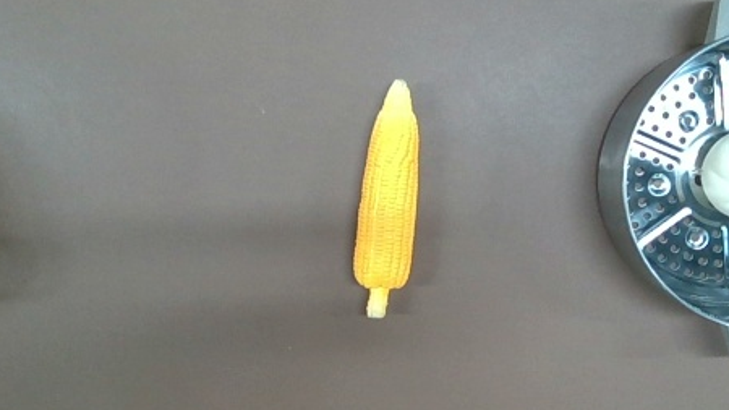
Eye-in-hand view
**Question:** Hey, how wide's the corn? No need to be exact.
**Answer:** 46 mm

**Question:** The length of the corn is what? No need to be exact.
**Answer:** 207 mm

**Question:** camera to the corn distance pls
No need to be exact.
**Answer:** 537 mm

